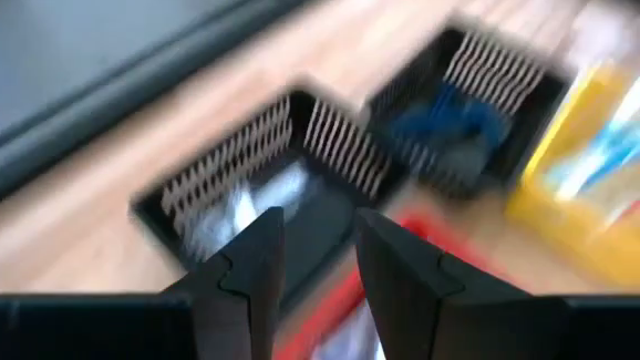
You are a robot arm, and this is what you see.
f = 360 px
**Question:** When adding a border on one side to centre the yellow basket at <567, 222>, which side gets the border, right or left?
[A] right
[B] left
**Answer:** [A] right

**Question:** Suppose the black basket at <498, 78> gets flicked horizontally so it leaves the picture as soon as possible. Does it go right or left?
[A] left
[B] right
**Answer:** [B] right

